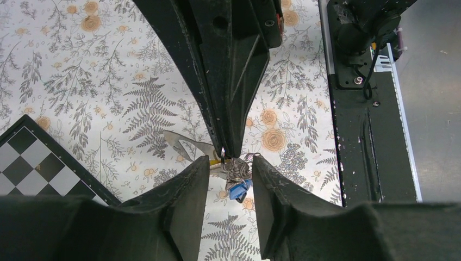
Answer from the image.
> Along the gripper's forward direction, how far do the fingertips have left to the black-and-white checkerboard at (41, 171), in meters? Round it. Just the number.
0.11
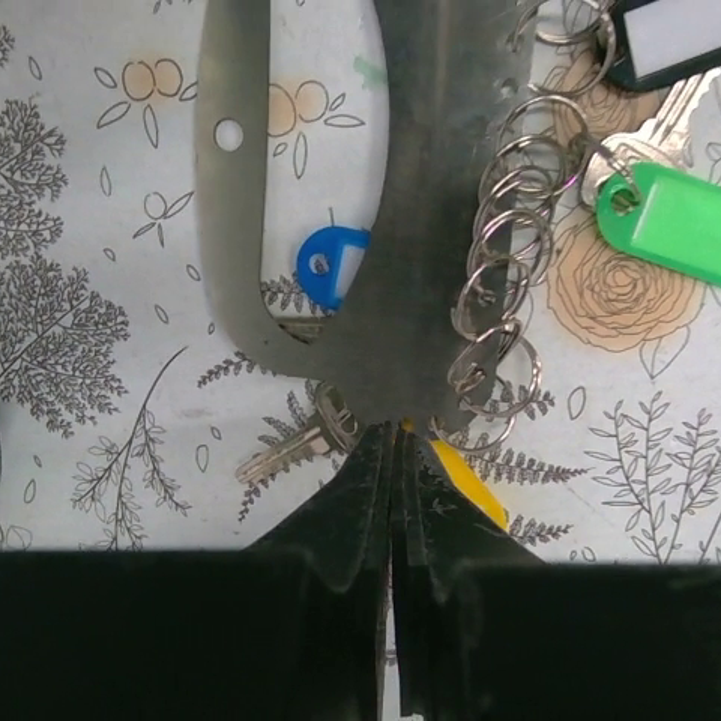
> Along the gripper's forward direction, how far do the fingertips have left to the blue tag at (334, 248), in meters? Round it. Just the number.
0.05
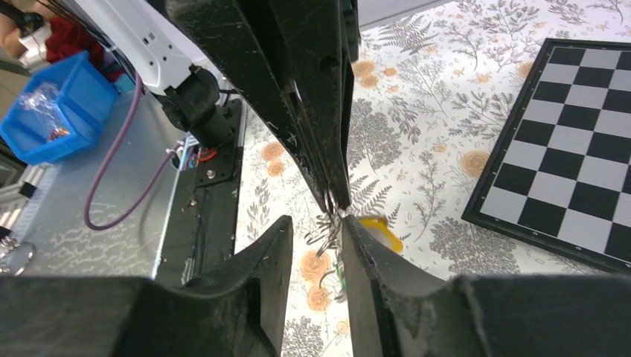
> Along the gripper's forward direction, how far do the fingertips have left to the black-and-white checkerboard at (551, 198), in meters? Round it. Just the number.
0.12
